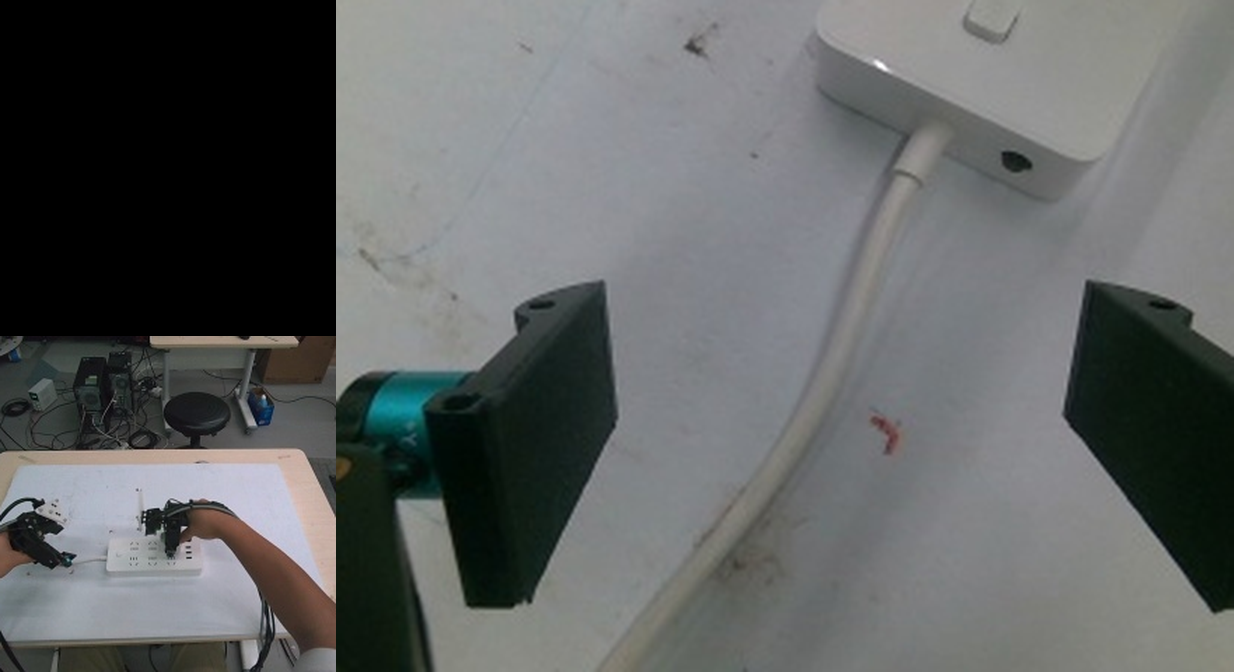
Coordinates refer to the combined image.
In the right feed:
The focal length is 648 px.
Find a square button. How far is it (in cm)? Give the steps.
Pixel: (988, 19)
Endpoints: (971, 4), (1014, 25)
Size in the image = √((1014 - 971)² + (25 - 4)²) = 48 px
True size ≈ 1.2 cm
Distance = focal length × true size / size in the image = 648 × 1.2 / 48 = 16.2 cm
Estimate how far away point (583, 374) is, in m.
0.098
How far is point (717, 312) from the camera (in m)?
0.194
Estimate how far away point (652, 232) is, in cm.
20.0
